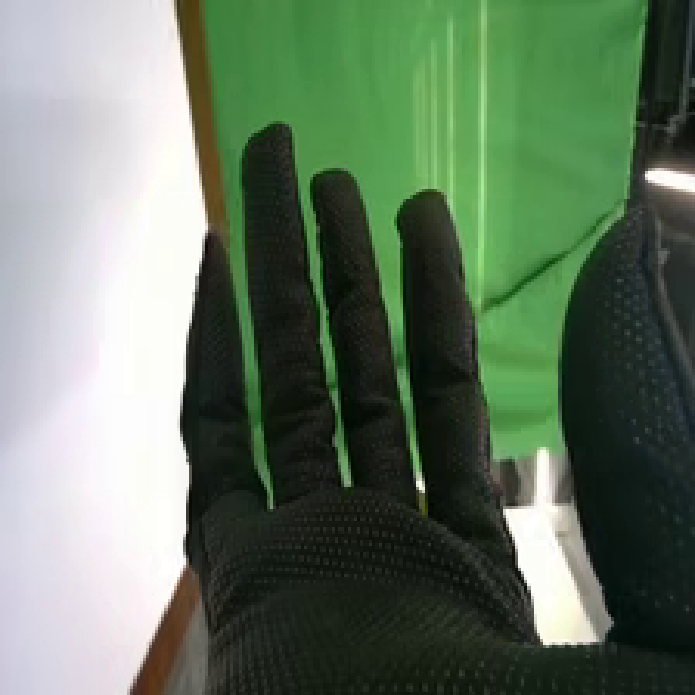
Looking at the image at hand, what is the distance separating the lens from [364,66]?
3.833 feet

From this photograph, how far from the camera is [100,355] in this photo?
24.9cm

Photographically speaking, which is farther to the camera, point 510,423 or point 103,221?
point 510,423

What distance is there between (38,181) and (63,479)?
0.343ft

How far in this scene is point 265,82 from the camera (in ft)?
3.96

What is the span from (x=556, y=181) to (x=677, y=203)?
1.48m

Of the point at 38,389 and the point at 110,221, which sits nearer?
the point at 38,389

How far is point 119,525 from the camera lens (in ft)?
0.86

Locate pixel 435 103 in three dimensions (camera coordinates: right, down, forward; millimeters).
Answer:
(288, -460, 1185)

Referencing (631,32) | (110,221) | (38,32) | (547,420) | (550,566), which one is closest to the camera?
(38,32)

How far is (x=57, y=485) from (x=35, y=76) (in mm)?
140

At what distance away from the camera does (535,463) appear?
365.7 centimetres

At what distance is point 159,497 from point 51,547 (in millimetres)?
92

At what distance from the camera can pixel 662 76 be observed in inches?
91.03

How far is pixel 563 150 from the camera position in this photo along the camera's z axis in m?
1.21

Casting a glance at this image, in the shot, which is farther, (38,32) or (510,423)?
(510,423)

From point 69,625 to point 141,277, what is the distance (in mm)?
146

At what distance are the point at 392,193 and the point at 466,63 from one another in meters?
0.34

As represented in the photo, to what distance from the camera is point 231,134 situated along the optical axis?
126.5cm

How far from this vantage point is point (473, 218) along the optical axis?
1258 mm

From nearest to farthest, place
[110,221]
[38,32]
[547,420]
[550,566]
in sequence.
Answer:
[38,32], [110,221], [547,420], [550,566]

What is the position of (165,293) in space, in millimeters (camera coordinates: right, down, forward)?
(-167, -26, 315)

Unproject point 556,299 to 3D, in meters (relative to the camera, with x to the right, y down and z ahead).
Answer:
(0.768, -0.096, 1.299)
